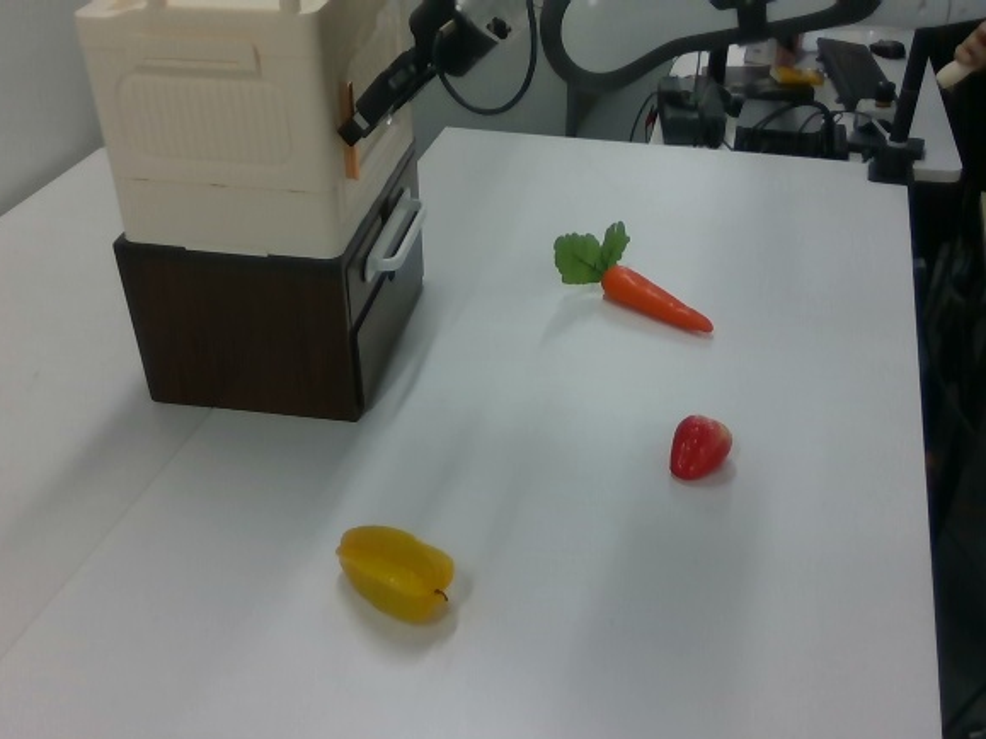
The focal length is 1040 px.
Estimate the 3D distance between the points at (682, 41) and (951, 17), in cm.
21.7
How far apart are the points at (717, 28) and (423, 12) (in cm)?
28.3
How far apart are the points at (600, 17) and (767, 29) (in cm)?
12.9
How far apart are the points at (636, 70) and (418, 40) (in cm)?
22.5
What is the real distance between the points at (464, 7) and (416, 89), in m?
0.099
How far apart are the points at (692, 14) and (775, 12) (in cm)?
6.3
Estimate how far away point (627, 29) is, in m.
0.811
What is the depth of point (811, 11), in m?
0.793
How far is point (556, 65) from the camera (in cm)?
85.7
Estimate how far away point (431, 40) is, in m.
0.951
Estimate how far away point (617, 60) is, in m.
0.826
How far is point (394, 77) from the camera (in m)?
0.957
